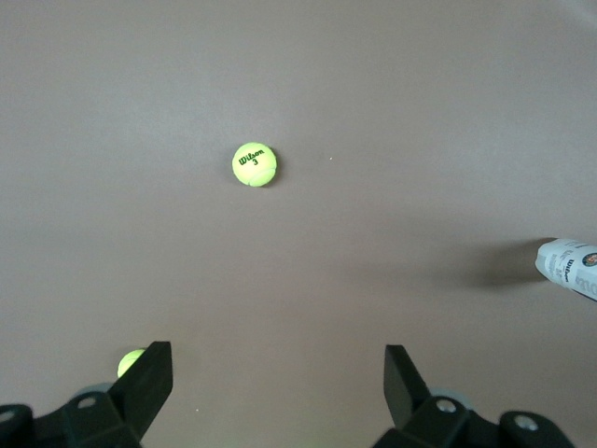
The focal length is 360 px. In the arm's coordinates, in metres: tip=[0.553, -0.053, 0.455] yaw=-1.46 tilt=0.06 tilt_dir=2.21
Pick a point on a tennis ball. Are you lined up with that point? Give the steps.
Tennis ball: at (254, 162)
Where the gripper would land: (309, 232)
Offset right in the image ≈ -0.080 m
Offset up in the image ≈ 0.116 m
Image right, in the arm's axes = (cos(yaw), sin(yaw)) = (cos(-1.46), sin(-1.46)) = (0.111, -0.994)
Image up, in the arm's axes = (-sin(yaw), cos(yaw)) = (0.994, 0.111)
Move = offset right · image right + offset up · image up = -0.080 · (0.111, -0.994) + 0.116 · (0.994, 0.111) = (0.106, 0.092) m
New position = tip + move = (0.553, -0.053) + (0.106, 0.092) = (0.659, 0.039) m
Distance to move = √(0.106² + 0.092²) = 0.140 m
Lined up (within 0.02 m)? 0.140 ≥ 0.02, so no
